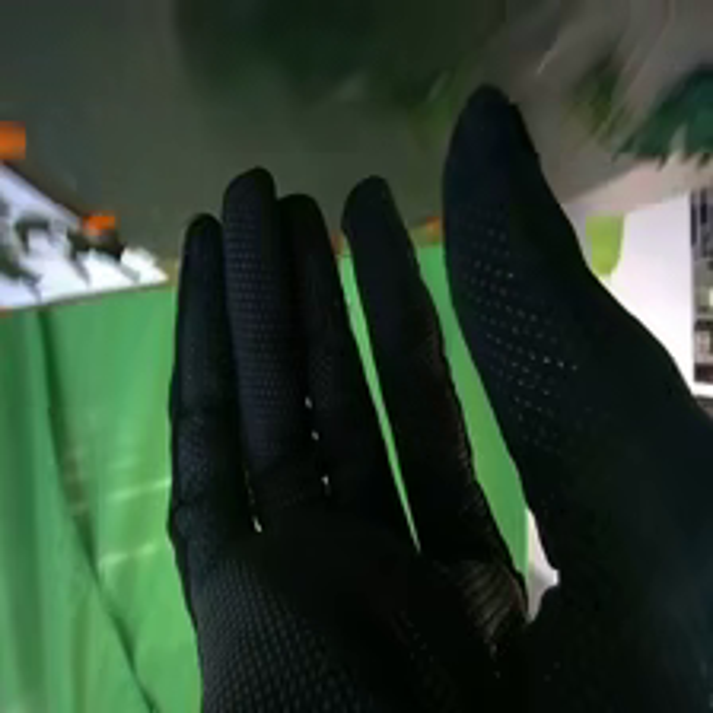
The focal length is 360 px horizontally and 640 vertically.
If I'm looking through this camera, how far away is the surface at (33, 475)? (in inches) Just the number. -> 45.3
When you look at this picture and think about how far things are from the camera, which would you say is nearer, the surface at (498, 475) or the surface at (163, 539)? -> surface at (163, 539)
What depth would a depth sensor at the camera report for the surface at (4, 437)? (in inches) Just the number. -> 44.4
At what distance from the camera does the surface at (68, 291) appear? (in inches) Just the number. -> 13.9
What's the z-distance of the surface at (97, 456) from the camera? (in inches) Just the number. -> 47.2
